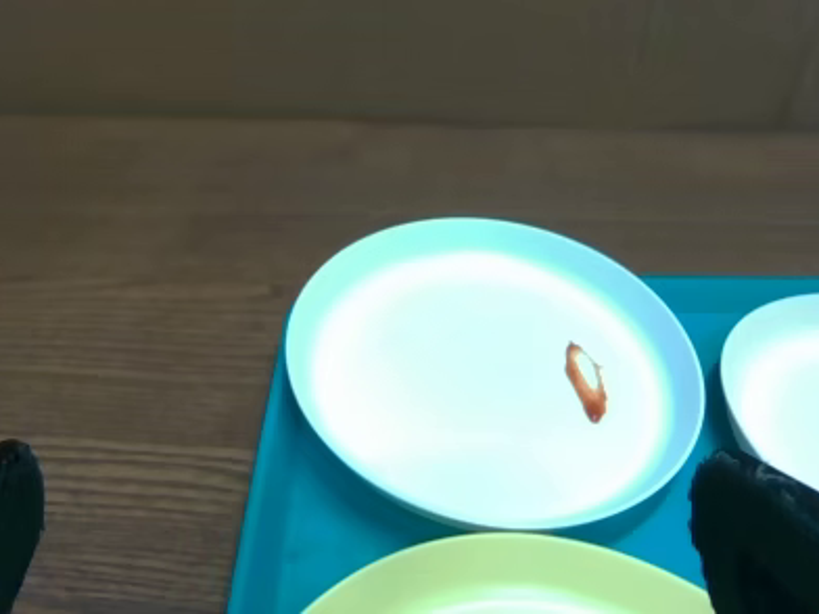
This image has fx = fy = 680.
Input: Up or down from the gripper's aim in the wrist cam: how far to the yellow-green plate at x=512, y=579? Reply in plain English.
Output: In the gripper's frame, the yellow-green plate at x=512, y=579's up/down displacement from the approach line is 0.134 meters down.
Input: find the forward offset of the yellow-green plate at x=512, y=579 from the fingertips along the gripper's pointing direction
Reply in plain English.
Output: In the gripper's forward direction, the gap from the tips to the yellow-green plate at x=512, y=579 measures 0.086 meters.
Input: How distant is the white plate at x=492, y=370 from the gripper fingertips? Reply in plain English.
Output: The gap from the gripper tips to the white plate at x=492, y=370 is around 0.239 meters.
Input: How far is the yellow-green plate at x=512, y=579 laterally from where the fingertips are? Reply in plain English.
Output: The TCP must translate sideways to align with the yellow-green plate at x=512, y=579, by 0.050 meters to the right.
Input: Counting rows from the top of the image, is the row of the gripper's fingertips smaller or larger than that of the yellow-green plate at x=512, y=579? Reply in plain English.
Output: The row number is smaller for the gripper's fingertips.
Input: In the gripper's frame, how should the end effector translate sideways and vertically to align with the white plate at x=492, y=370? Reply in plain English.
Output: To line the gripper up with the white plate at x=492, y=370 in its own frame, it should move 0.059 meters to the right and 0.127 meters down.
